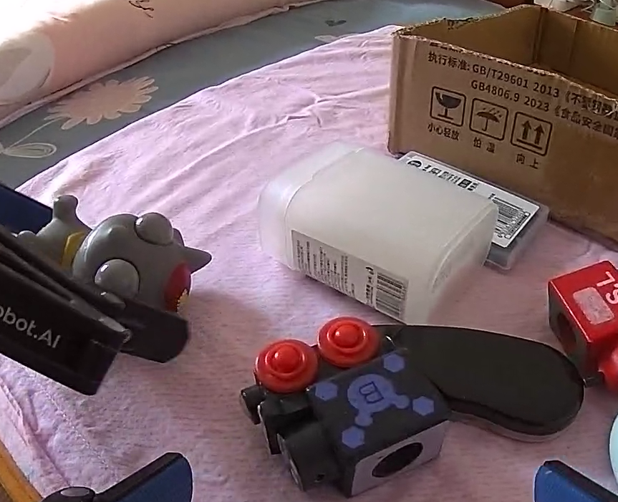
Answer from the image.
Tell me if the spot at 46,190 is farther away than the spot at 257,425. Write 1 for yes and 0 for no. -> 1
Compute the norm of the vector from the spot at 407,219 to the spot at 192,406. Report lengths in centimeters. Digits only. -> 10.5
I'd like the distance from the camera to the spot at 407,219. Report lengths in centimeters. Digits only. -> 20.0
